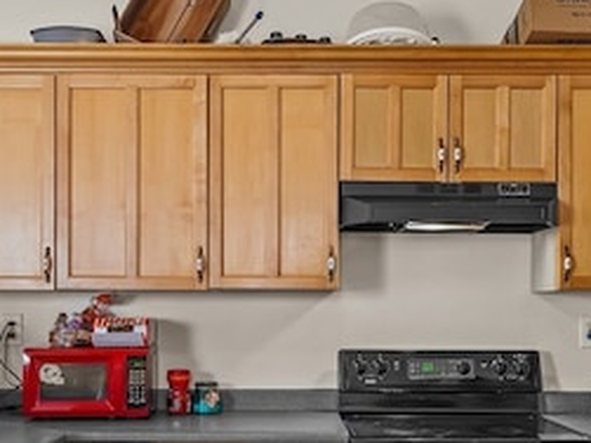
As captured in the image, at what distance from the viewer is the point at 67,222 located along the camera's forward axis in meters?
2.86

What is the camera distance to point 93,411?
276 cm

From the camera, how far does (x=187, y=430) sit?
2588 mm

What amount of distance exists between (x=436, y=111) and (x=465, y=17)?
23.7 inches

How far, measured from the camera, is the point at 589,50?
290cm

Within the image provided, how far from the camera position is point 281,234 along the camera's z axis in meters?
2.87

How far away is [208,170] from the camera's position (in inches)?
113

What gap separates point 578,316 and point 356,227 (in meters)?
0.98

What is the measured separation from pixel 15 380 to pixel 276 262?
3.72ft

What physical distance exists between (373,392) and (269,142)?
101 centimetres

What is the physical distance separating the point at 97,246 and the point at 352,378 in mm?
1056

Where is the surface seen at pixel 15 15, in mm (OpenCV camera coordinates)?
(-1077, -781, 3266)

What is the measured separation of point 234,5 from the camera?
3.28 metres

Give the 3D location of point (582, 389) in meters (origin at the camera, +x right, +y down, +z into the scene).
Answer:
(1.11, 0.65, 3.13)

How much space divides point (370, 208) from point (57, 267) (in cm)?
110

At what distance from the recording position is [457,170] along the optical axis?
2885mm

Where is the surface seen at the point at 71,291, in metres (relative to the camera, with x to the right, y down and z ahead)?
(-0.84, 0.27, 3.07)

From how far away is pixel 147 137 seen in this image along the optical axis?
114 inches
